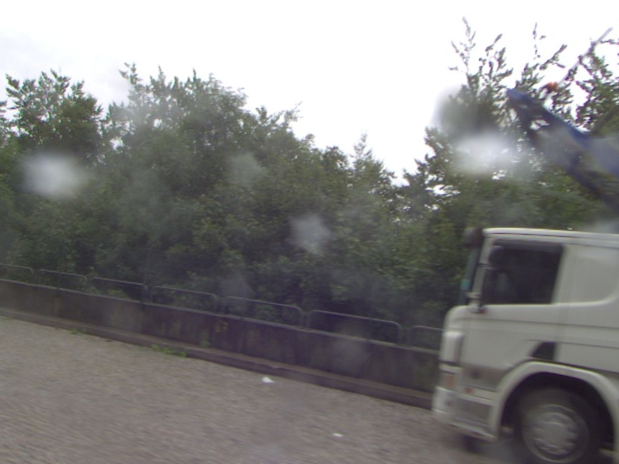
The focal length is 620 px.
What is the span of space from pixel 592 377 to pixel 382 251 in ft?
33.9

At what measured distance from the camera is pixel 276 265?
17044 mm

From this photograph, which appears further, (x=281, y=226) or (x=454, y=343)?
(x=281, y=226)

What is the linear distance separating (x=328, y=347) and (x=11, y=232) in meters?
16.1

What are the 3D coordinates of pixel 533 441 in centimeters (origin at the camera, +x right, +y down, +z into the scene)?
(242, 218, 665)

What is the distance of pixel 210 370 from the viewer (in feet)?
35.8

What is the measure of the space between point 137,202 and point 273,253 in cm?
601

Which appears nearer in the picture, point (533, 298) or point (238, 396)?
point (533, 298)

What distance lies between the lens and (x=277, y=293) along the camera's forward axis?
645 inches

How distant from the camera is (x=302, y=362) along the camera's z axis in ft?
39.5

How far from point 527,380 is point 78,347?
8178 mm

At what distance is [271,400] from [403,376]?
336 cm

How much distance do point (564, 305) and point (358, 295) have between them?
29.1ft

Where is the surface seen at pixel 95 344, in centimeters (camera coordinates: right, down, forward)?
(-431, 217, 1206)

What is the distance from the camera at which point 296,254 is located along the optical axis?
19036 millimetres

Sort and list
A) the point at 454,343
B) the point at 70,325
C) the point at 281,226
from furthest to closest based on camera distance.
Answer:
1. the point at 281,226
2. the point at 70,325
3. the point at 454,343

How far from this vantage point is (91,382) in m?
7.98

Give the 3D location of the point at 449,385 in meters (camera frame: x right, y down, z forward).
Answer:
(1.65, 1.75, 7.26)

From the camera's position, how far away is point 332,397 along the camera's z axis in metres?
9.80

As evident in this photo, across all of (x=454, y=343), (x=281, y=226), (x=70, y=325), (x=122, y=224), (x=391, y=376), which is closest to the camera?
(x=454, y=343)

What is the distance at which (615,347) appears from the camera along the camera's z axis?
21.5 feet

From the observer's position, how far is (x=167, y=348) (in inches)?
497

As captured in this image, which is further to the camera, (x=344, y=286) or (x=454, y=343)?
(x=344, y=286)
